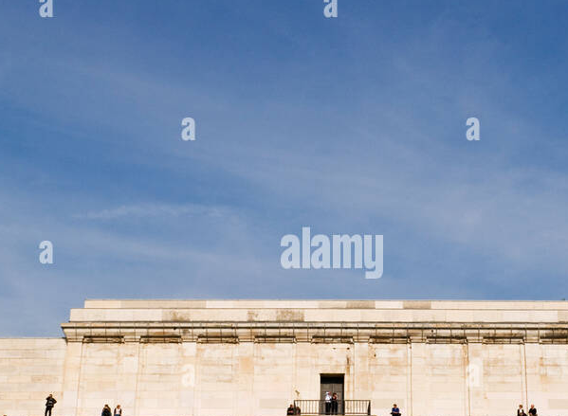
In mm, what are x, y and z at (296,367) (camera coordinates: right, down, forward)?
(647, 8389, 46141)

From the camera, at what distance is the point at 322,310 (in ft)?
156

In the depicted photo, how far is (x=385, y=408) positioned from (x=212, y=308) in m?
10.8

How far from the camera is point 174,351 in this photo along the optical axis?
154ft

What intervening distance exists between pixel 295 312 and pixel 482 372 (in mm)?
10414

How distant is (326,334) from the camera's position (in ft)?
153

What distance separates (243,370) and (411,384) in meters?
8.83

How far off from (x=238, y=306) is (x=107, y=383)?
7.97 meters

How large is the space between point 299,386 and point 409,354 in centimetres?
603

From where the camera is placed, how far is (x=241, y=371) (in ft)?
152

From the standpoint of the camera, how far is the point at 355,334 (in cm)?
4655

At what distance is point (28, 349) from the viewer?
46903 millimetres

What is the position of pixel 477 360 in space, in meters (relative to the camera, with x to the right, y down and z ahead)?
(10.16, 8.02, 45.66)

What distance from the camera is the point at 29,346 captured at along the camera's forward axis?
4698cm

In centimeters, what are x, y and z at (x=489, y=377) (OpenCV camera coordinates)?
(1077, 888, 4538)

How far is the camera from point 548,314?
46.7m

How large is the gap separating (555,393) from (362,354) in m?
10.2

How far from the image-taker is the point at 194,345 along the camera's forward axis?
1842 inches
